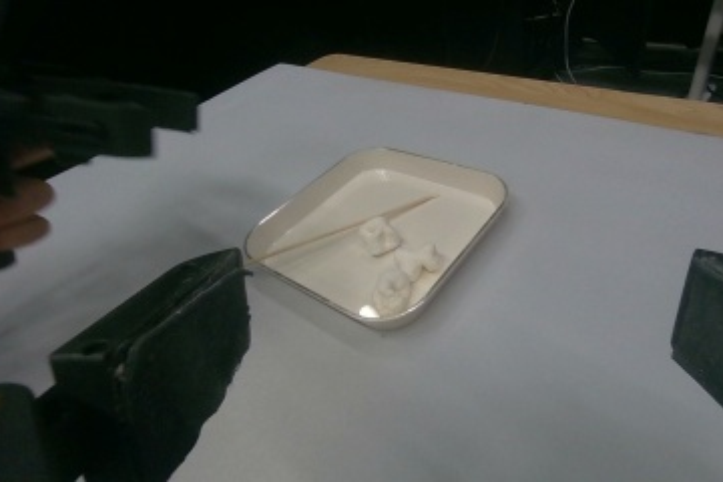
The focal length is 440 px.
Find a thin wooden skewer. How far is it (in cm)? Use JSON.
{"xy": [396, 211], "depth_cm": 33.1}
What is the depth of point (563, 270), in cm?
26.7
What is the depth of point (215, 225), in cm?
35.9
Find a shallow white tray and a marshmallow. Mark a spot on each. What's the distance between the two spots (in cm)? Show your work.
Shallow white tray: pixel (378, 179), depth ≈ 36.7 cm
Marshmallow: pixel (382, 239), depth ≈ 30.0 cm
Gap across the image ≈ 5.2 cm
Depth gap = 36.7 − 30.0 = 6.7 cm
Straight-line distance = √(gap across the image² + depth gap²) = √(5.2² + 6.7²) = 8.5 cm
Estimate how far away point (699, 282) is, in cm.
7.8
